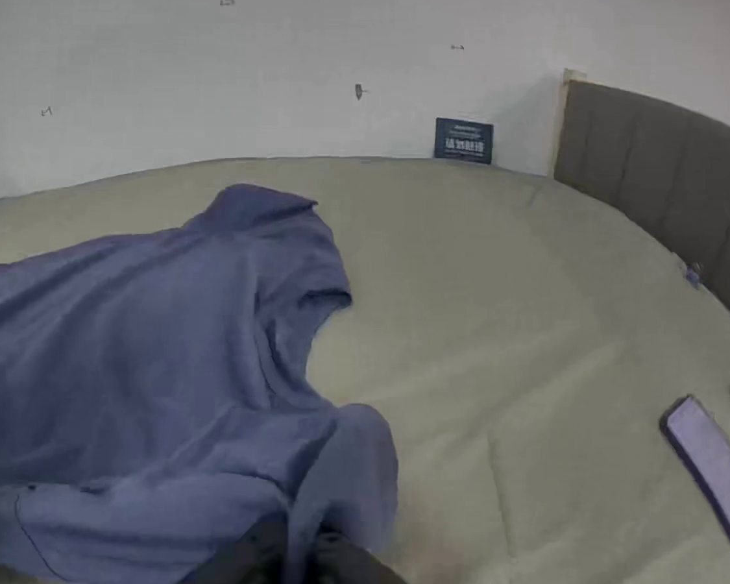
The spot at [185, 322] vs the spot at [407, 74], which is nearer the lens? the spot at [185, 322]
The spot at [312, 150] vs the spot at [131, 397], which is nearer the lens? the spot at [131, 397]
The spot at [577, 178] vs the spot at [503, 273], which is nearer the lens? the spot at [503, 273]
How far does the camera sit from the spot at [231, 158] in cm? 98.8 cm
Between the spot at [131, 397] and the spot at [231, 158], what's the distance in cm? 91.5 cm
